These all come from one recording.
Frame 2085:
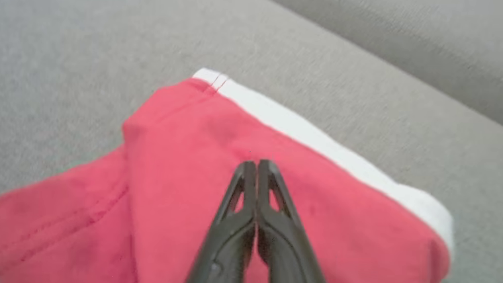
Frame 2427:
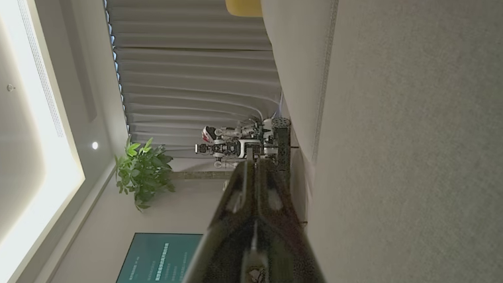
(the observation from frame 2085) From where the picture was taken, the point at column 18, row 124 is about 218 mm away.
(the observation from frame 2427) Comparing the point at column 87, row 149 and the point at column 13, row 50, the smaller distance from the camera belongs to the point at column 13, row 50.
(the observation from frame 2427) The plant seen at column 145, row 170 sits 3952 mm from the camera.
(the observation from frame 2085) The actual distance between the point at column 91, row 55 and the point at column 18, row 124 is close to 83 mm.
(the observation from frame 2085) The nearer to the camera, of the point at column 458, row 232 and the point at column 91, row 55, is the point at column 458, row 232.
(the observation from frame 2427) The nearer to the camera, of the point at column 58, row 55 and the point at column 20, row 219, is the point at column 20, row 219.
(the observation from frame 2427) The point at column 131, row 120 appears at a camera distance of 4554 mm.
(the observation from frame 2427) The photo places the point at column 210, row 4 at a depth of 3762 mm.
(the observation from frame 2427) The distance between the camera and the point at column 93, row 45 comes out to 4014 mm.
